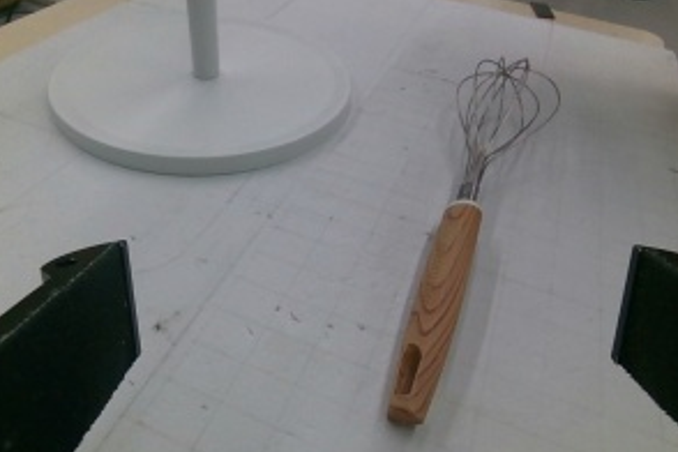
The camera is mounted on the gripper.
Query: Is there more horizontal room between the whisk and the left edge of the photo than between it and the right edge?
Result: yes
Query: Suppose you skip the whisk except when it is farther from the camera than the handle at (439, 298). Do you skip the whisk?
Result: no
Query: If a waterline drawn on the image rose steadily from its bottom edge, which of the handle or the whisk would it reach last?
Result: the whisk
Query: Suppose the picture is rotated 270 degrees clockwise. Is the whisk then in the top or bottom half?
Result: top
